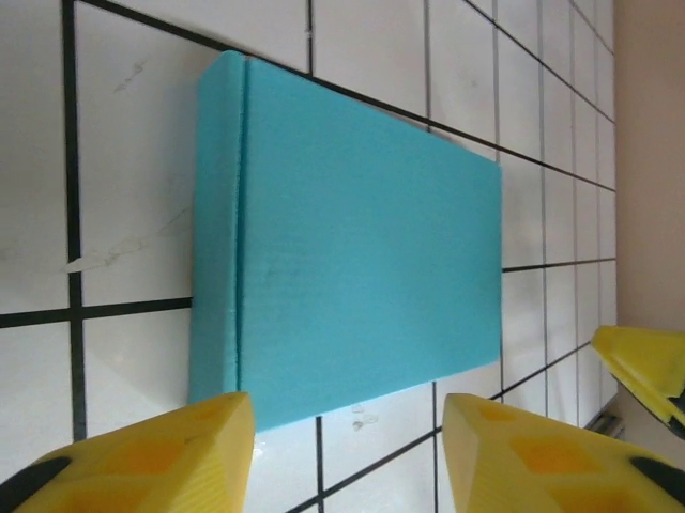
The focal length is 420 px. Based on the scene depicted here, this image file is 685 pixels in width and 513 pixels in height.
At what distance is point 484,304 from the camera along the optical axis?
0.853 feet

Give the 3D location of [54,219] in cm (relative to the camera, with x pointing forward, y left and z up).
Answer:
(12.6, 8.6, 1.2)

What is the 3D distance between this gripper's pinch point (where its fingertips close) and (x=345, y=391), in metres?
0.082

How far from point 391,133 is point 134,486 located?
173mm

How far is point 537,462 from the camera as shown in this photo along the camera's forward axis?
7.2cm

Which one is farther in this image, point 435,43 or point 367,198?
point 435,43

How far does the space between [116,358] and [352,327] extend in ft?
0.288

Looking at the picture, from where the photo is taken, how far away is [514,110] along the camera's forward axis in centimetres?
36.5

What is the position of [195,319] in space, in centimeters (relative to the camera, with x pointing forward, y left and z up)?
(15.6, 5.4, -2.2)

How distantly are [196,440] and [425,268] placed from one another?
6.40 inches

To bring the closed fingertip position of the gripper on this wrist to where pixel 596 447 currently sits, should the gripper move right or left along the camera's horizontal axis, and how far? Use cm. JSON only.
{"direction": "right", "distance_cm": 3.9}

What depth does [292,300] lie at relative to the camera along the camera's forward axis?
0.508 ft

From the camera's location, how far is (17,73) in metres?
0.120

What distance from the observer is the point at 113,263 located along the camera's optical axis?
138 mm

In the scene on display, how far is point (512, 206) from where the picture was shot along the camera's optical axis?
360 millimetres

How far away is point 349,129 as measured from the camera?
176 millimetres

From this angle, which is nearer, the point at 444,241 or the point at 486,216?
the point at 444,241

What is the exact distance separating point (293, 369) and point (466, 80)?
252 mm

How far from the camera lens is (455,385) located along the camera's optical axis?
291mm

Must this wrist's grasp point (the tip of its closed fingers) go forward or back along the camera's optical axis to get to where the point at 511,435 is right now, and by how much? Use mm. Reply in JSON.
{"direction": "back", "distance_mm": 24}

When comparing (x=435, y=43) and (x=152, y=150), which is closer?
(x=152, y=150)

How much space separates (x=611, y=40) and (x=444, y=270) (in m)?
0.606

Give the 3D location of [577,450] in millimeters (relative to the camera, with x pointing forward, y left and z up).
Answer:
(67, -38, -31)

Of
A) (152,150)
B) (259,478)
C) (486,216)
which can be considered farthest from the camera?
(486,216)

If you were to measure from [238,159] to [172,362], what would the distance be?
0.076 meters

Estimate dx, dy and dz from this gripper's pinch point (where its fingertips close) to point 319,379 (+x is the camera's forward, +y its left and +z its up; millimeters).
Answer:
(70, 10, -13)

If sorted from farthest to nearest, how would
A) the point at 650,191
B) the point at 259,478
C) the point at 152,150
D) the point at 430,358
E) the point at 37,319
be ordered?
the point at 650,191 → the point at 430,358 → the point at 259,478 → the point at 152,150 → the point at 37,319
